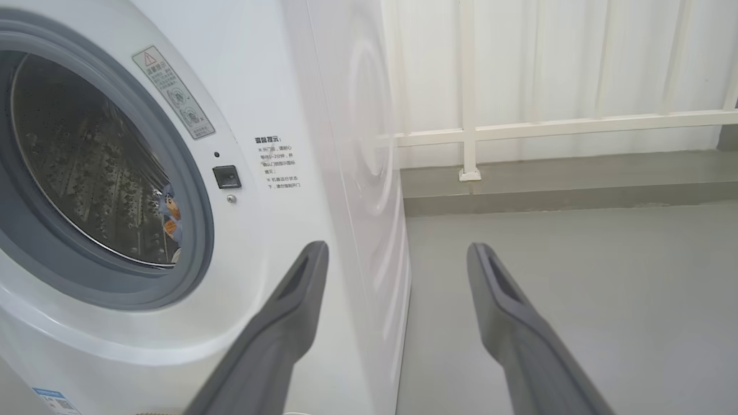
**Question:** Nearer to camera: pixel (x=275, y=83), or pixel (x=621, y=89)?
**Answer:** Looks like pixel (x=275, y=83).

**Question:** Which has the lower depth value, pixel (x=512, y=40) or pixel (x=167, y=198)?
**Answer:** Looks like pixel (x=167, y=198).

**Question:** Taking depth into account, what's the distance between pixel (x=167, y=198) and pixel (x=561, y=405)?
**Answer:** About 590 millimeters apart.

